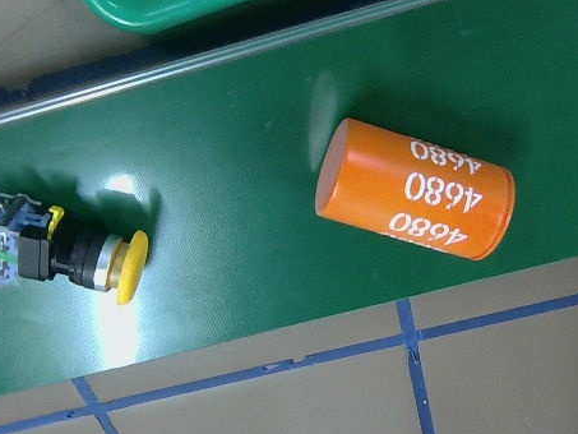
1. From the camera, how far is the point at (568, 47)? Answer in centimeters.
26.1 centimeters
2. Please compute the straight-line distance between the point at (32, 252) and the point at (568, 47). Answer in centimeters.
25.9 centimeters
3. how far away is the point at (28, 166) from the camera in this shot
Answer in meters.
0.286 meters
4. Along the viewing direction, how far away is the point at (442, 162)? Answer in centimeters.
26.1 centimeters
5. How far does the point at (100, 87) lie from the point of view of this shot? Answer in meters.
0.270 meters
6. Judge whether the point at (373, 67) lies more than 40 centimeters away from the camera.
No
